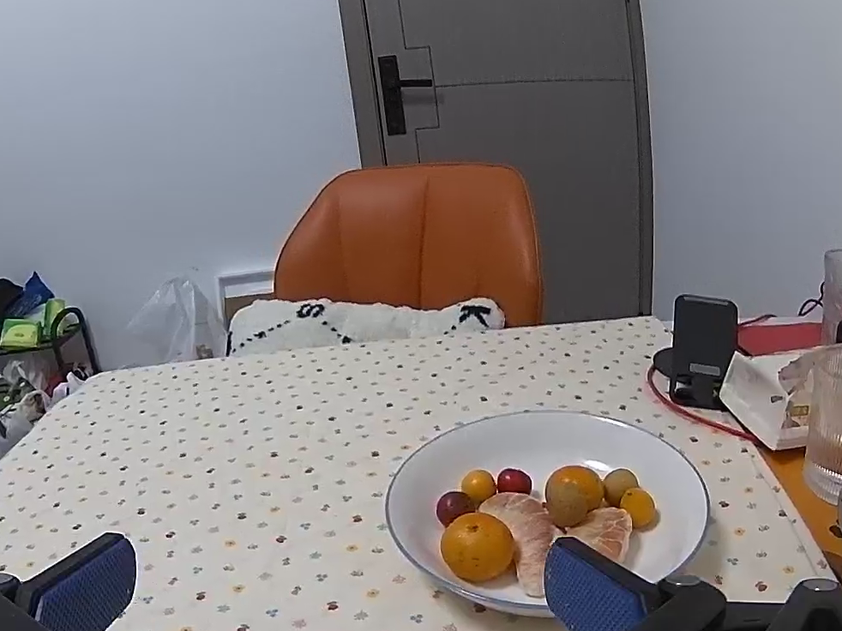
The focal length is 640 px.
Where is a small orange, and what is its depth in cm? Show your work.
Location: (478, 542)
Edges: (446, 562), (510, 530)
Span in the image = √((510 - 446)² + (562 - 530)²) = 72 px
True span ≈ 4.2 cm
Distance = focal length × true span / span in the image = 640 × 4.2 / 72 = 37.3 cm
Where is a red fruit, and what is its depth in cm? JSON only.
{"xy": [454, 503], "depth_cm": 40.9}
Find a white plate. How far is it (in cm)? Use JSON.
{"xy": [534, 441], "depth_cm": 46.4}
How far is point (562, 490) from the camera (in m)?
0.373
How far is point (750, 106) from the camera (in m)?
1.067
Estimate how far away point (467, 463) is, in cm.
45.7
